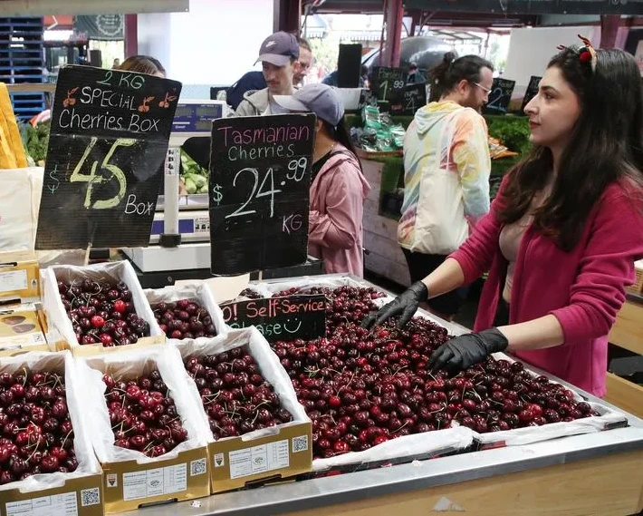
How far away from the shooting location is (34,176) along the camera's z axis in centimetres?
258

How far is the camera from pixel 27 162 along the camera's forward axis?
304 centimetres

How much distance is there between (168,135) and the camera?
7.57 ft

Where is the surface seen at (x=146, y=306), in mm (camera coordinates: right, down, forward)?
(-546, 150, 2068)

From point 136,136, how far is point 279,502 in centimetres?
132

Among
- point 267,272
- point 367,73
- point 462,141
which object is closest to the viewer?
point 267,272

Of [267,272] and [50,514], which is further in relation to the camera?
[267,272]

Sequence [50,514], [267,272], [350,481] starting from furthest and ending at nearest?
1. [267,272]
2. [350,481]
3. [50,514]

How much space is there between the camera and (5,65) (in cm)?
622

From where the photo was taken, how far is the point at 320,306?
2.25 m

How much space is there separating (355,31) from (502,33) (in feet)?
17.2

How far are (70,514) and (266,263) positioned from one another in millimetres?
1233

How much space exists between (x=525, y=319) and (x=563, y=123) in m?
0.72

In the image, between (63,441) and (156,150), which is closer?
(63,441)

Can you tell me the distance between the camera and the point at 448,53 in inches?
172

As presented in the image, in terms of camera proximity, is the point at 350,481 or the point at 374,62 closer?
the point at 350,481

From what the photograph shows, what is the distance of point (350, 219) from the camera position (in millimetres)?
3410

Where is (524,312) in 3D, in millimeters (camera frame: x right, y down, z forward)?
(749, 200, 2443)

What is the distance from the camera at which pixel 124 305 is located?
212cm

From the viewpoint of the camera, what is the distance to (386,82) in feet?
24.6

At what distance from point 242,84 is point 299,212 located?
4343 mm

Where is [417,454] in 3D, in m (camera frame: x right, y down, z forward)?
(0.25, 0.51, 1.74)

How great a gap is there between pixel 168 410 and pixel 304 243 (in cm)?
102
